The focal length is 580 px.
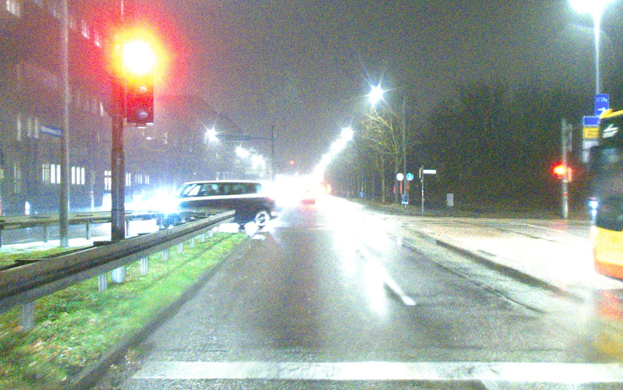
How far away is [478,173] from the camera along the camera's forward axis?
201ft

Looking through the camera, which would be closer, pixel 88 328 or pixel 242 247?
pixel 88 328

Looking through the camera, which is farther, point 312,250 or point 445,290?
point 312,250

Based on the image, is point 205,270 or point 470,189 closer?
point 205,270

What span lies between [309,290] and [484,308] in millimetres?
2850

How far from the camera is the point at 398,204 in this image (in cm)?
5771

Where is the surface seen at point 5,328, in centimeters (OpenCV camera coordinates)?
(-294, 122, 567)

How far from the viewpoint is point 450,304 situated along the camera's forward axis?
8.19m

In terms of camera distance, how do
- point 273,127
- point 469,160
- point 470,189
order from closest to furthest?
point 273,127
point 470,189
point 469,160

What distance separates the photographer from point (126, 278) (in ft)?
28.5

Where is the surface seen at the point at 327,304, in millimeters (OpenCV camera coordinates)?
(220, 1471, 8247)

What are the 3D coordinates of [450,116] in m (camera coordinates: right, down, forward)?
(17.89, -9.64, 74.37)

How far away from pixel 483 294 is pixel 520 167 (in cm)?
5223

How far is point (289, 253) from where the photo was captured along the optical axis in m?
14.9

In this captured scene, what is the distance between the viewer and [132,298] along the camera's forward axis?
7.27 meters

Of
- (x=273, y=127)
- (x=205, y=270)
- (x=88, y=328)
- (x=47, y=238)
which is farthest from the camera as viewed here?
(x=273, y=127)

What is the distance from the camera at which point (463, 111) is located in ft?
227

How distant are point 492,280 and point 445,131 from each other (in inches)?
2594

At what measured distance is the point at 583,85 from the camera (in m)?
25.9

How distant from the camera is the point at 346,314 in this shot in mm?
7600

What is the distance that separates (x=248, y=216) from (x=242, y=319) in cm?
1664

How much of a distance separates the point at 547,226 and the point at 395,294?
56.9 ft

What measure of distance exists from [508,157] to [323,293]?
5719 centimetres
